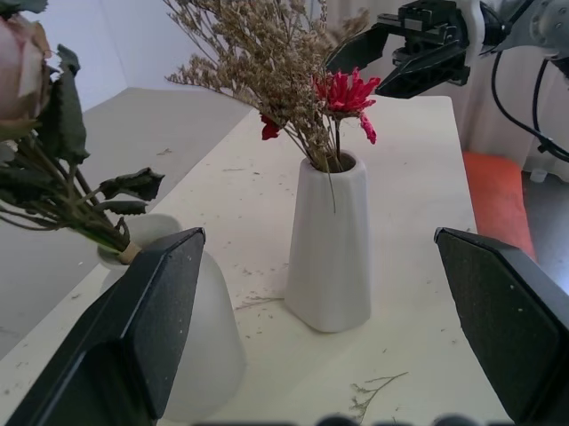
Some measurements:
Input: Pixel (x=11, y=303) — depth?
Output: approx. 13.4 in
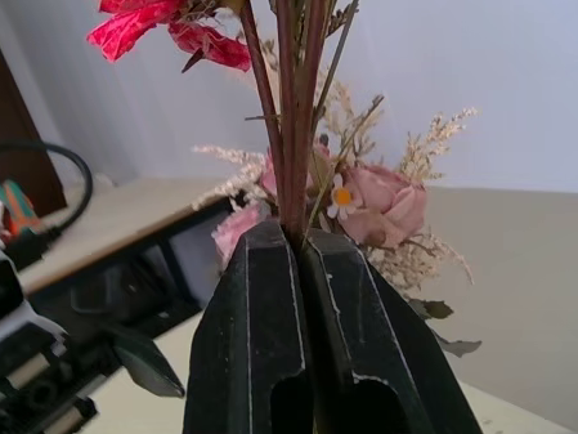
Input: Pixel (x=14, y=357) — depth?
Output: approx. 9.9 in
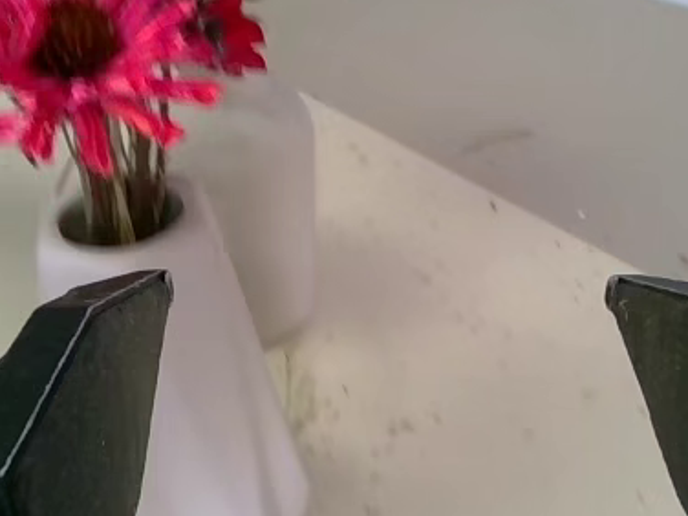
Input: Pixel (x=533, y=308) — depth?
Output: approx. 14.6 in
